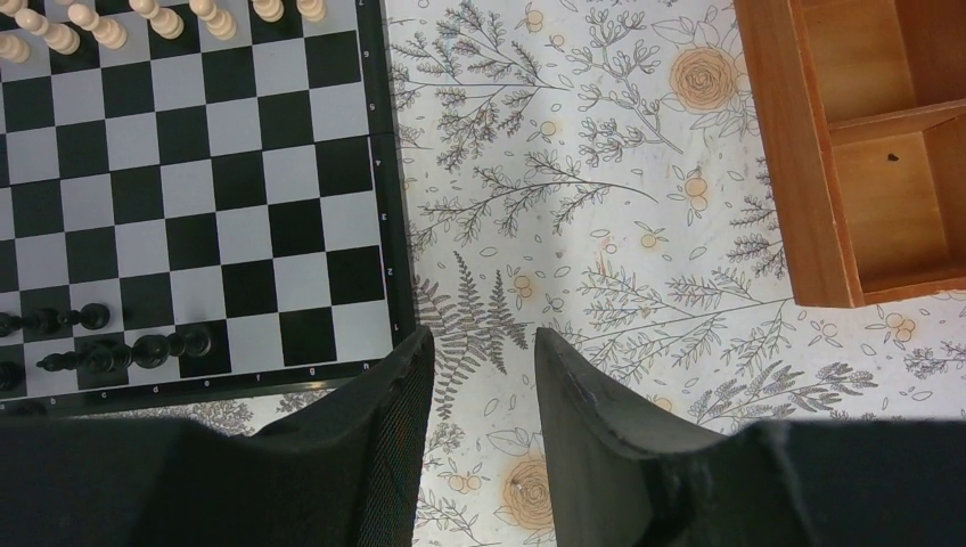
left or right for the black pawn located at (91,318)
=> left
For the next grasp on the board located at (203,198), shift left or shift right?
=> left
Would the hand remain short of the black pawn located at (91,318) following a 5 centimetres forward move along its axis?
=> Yes
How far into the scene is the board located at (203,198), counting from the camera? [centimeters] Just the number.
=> 28.9
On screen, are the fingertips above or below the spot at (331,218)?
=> Below
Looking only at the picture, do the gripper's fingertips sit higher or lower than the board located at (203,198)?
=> Lower
